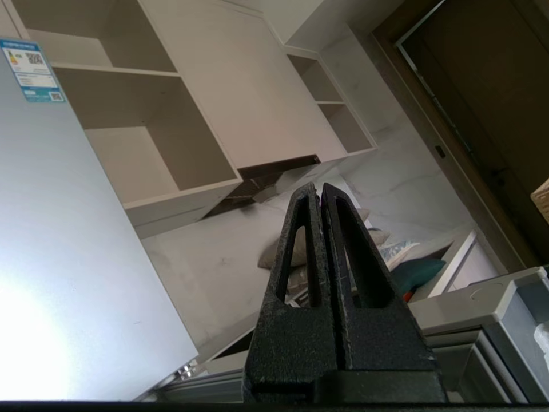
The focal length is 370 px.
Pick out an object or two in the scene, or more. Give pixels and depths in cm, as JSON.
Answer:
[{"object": "fridge door", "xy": [6, 229], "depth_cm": 53.8}]

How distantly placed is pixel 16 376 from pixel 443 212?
6.889 feet

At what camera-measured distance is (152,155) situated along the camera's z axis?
5.174ft

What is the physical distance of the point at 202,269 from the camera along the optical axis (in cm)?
146.9

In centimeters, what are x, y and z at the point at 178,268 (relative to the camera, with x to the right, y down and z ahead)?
(-36.4, 23.6, 141.4)

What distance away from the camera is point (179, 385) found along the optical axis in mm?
555

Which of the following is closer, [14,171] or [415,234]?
[14,171]

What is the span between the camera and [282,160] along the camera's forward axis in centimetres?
167.6

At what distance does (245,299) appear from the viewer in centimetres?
153.6

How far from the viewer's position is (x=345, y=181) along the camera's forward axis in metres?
2.440

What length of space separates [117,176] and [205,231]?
15.87 inches

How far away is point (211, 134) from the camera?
56.23 inches

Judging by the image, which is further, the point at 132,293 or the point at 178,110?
the point at 178,110

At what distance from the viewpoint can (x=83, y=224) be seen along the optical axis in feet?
2.018

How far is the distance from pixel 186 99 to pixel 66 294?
3.504 feet

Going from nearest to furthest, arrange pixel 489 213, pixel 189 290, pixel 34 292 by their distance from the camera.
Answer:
pixel 34 292 < pixel 189 290 < pixel 489 213

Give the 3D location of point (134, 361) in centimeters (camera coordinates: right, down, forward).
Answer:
(-21.2, 23.5, 56.1)

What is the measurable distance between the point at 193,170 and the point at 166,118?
0.253 meters
